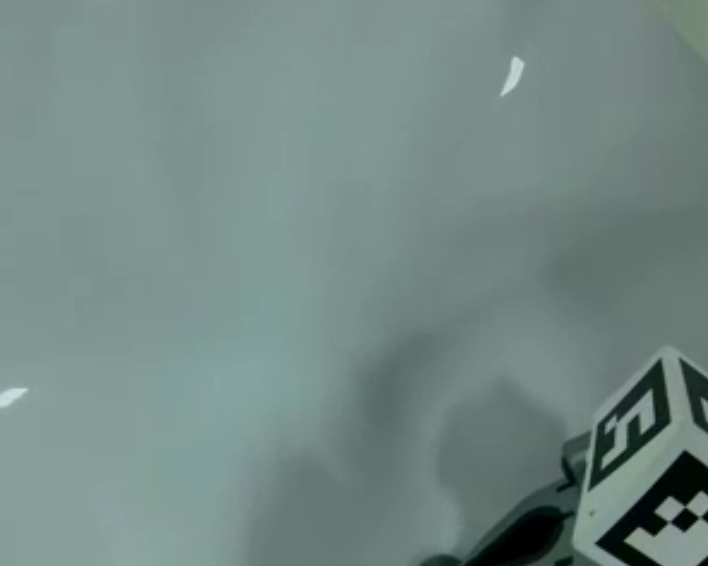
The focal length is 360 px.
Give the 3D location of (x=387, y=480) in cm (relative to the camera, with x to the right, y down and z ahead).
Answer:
(2.4, 14.0, 23.2)

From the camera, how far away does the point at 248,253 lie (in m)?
0.26

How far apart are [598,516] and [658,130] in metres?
0.41

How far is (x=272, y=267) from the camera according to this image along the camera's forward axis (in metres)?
0.27

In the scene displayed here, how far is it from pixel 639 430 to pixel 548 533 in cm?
9.7

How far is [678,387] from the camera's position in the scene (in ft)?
0.38

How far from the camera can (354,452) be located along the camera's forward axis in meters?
0.24

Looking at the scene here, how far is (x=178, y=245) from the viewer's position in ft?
0.83

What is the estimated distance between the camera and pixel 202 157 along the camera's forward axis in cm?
26.0

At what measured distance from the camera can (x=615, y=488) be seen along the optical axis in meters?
0.10

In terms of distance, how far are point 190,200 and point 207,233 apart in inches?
1.06

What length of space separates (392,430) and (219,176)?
223mm

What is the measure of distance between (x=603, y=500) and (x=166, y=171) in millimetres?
319

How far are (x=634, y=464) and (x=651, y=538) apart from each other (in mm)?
31

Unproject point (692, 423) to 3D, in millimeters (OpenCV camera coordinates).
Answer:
(120, 39, 93)

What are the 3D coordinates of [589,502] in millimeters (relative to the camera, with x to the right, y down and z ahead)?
(98, 83, 112)

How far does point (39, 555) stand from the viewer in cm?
16.4

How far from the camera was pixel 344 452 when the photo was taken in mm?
238
